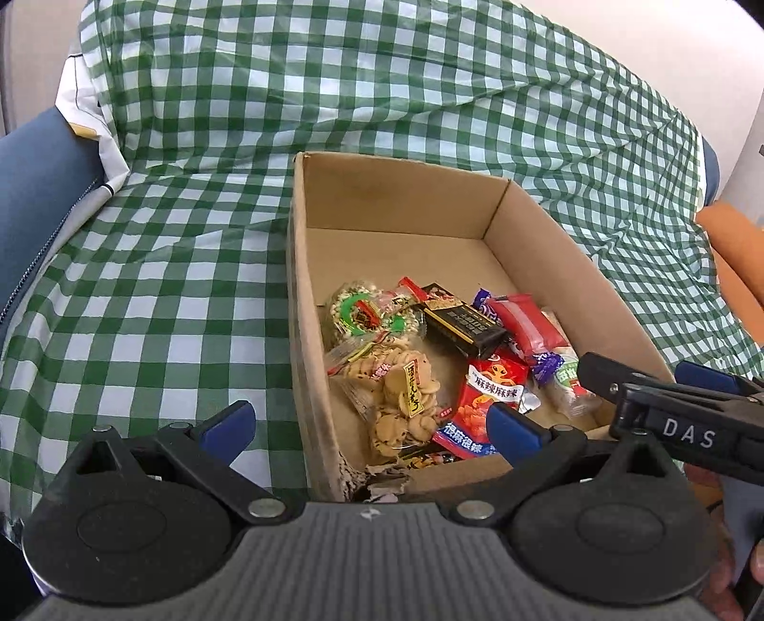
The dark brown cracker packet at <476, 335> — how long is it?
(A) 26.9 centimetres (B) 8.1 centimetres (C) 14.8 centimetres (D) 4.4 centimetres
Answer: (B)
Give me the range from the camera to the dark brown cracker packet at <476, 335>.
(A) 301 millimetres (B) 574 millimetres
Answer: (A)
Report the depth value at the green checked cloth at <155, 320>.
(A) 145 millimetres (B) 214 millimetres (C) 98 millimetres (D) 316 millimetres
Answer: (D)
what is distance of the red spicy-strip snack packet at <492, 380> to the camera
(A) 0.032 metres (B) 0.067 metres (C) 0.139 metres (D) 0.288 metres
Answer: (D)
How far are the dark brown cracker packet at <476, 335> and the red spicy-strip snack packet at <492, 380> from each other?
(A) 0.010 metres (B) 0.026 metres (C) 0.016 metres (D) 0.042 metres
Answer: (D)
